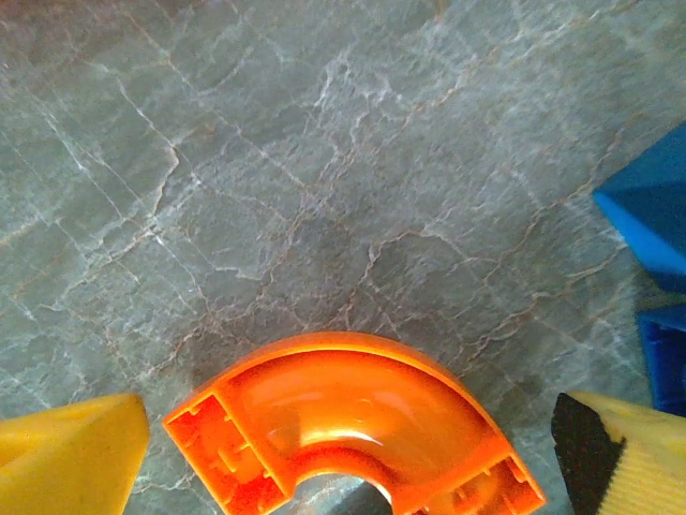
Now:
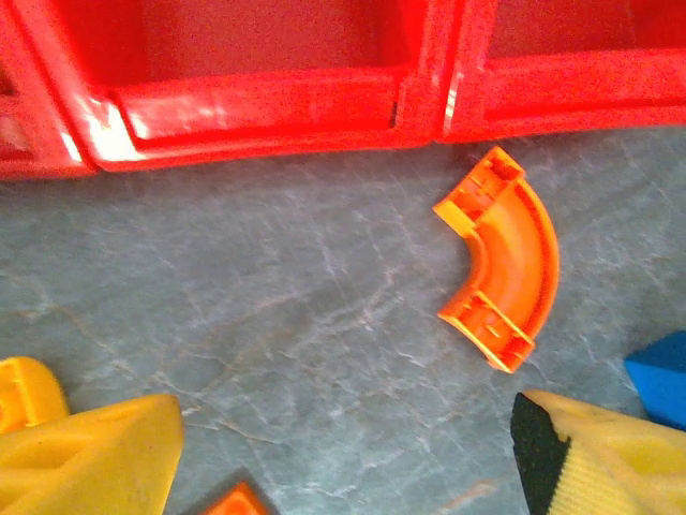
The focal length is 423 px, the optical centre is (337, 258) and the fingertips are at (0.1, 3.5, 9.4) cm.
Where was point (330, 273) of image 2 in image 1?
[83, 171]
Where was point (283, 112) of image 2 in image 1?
out of view
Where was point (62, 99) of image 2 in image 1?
out of view
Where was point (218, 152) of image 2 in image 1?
out of view
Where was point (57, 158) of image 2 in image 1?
out of view
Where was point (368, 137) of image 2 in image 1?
out of view
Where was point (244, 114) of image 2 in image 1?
out of view
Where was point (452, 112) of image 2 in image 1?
out of view
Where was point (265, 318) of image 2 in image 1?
[6, 261]
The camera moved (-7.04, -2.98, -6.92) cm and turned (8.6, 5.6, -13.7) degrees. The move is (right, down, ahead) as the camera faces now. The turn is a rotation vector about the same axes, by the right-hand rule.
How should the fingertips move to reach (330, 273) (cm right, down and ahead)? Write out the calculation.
Match in image 1: (83, 171)
Lens distortion: small
Corrected for the turn = (83, 171) rotated by (-8.6, -5.6, 13.7) degrees = (54, 168)
Shift in x = 54 − 330 = -276 px
Pixels from centre = 54 − 337 = -283 px
Depth = (focal length × move right − pixels from centre × move ahead) / shift = (423 × (-7.04) − (-283) × (-6.92)) / (-276) = (-2977.92 − 1958.36) / (-276) = -4936.28 / (-276) = 17.9 cm
Right of the camera = (x − centre x) × depth / focal length = (330 − 337) × 17.9 / 423 = -0.3 cm
Down from the camera = (y − centre y) × depth / focal length = (273 − 258) × 17.9 / 423 = 0.6 cm
Offset = (right, down, depth) − fingertips = (-0.3, 0.6, 17.9) − (0.1, 3.5, 9.4) = (-0.4, -2.9, 8.5) cm
Between the fingers? no
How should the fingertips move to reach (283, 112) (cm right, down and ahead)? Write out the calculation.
Match in image 1: out of view, so can't triangulate
Estimated depth ≈ 14.3 cm
Right of the camera = (x − centre x) × depth / focal length = (283 − 337) × 14.3 / 423 = -1.8 cm
Down from the camera = (y − centre y) × depth / focal length = (112 − 258) × 14.3 / 423 = -4.9 cm
Offset = (right, down, depth) − fingertips = (-1.8, -4.9, 14.3) − (0.1, 3.5, 9.4) = (-1.9, -8.4, 4.9) cm
Between the fingers? no
